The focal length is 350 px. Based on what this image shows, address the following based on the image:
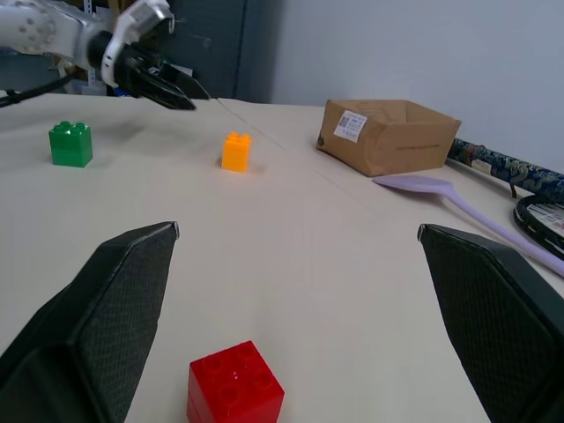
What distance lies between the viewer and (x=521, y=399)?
0.060 m

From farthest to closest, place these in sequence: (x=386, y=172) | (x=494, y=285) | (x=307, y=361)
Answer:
(x=386, y=172) → (x=307, y=361) → (x=494, y=285)

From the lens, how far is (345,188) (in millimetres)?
466

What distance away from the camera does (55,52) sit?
393 millimetres

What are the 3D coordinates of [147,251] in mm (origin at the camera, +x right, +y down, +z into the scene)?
(-30, 10, 81)

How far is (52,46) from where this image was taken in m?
0.388

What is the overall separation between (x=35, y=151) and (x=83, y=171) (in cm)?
7.2

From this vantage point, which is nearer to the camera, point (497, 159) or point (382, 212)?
point (382, 212)

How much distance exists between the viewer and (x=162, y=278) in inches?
3.58

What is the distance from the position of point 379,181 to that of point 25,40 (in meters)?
0.456

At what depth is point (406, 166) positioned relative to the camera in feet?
1.749

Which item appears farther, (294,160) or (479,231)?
(294,160)

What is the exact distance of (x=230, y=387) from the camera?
144mm

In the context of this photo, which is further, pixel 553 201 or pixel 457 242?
pixel 553 201

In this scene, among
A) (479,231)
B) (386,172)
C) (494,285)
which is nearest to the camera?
(494,285)

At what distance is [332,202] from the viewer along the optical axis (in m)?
0.419

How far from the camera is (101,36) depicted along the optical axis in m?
0.391

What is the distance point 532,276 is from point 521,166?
1.879 feet

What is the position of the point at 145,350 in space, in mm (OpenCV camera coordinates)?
(-29, 31, 77)

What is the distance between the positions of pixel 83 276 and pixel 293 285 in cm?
21.5

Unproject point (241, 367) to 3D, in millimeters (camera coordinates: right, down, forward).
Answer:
(-16, 69, 153)

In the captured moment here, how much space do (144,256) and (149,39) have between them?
408 millimetres

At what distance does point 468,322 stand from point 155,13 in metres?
0.429
